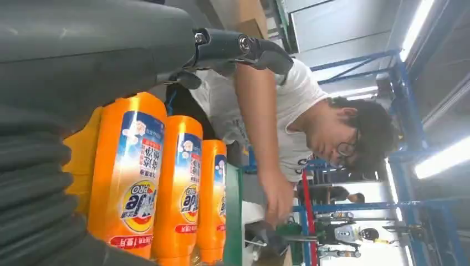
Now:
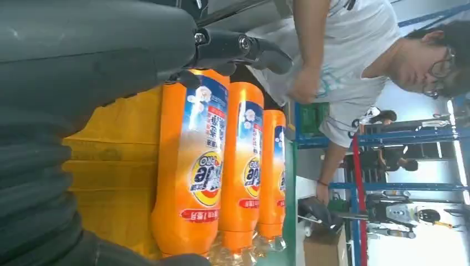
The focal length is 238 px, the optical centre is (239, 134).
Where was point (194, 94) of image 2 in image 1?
[129, 128]
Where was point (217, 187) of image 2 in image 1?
[150, 214]
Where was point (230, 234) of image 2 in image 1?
[165, 259]
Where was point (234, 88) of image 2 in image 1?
[172, 122]
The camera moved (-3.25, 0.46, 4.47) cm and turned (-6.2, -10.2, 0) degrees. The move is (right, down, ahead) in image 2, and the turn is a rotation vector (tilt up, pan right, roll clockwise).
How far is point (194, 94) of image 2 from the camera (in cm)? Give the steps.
Match in image 1: (129, 128)
Lens distortion: small
With the camera's turn undone = (129, 128) rotated by (6.2, 10.2, 0) degrees = (176, 103)
Shift in x = 176 − 194 = -18 px
Pixels from centre = 176 − 239 = -63 px
Depth = (focal length × move right − pixels from centre × move ahead) / shift = (238 × (-3.25) − (-63) × 4.47) / (-18) = (-773.5 − (-281.61)) / (-18) = -491.89 / (-18) = 27.3 cm
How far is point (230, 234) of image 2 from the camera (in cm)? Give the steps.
Match in image 1: (165, 259)
Lens distortion: small
With the camera's turn undone = (165, 259) rotated by (6.2, 10.2, 0) degrees = (212, 224)
Shift in x = 212 − 230 = -18 px
Pixels from centre = 212 − 239 = -27 px
Depth = (focal length × move right − pixels from centre × move ahead) / shift = (238 × (-3.25) − (-27) × 4.47) / (-18) = (-773.5 − (-120.69)) / (-18) = -652.81 / (-18) = 36.3 cm
